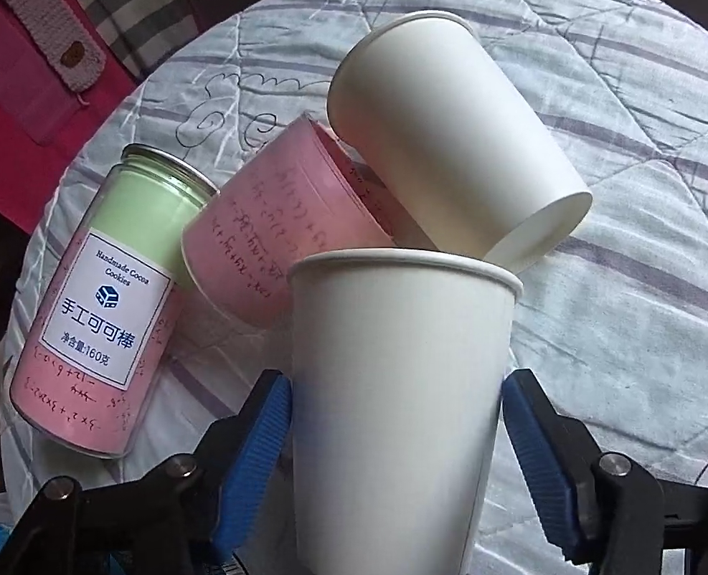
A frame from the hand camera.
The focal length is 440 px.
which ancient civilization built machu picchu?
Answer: the inca
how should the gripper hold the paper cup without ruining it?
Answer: squeeze it gently from both sides so the thin wall doesn't crumple.
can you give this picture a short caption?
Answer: gripper around a white paper cup
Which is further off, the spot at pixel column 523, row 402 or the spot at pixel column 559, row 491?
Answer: the spot at pixel column 523, row 402
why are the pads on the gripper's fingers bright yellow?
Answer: they're not yellow, they're blue
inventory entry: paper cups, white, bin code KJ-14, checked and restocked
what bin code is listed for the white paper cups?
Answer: the bin code listed is KJ-14.
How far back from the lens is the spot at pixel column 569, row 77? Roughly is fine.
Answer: 18 cm
